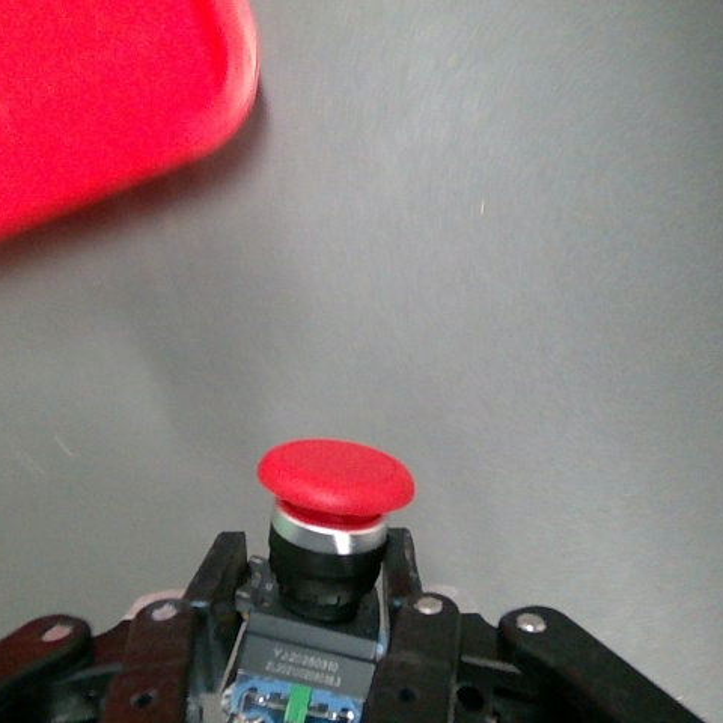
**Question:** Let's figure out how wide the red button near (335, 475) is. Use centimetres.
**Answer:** The red button near (335, 475): about 3.8 centimetres.

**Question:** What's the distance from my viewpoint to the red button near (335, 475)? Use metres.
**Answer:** I'd say 0.138 metres.

